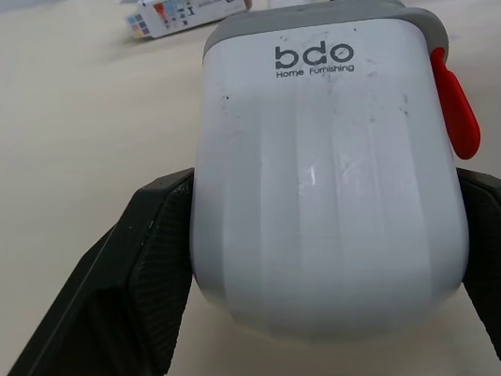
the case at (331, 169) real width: 6cm
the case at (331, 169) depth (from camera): 8cm
